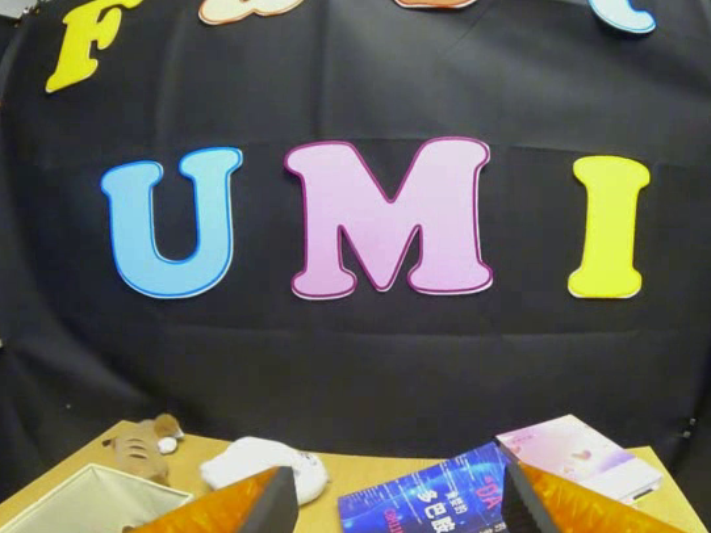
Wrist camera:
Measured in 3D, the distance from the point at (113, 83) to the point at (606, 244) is one thousand one hundred fifty-one millimetres.
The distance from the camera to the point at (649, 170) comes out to six hundred ninety-seven millimetres.
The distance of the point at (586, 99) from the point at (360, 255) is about five hundred sixty-nine millimetres.
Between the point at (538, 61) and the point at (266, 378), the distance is nine hundred six millimetres.
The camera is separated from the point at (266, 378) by eight hundred twenty-eight millimetres.
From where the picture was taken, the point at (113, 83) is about eight hundred thirteen millimetres away.
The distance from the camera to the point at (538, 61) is seven hundred three millimetres.
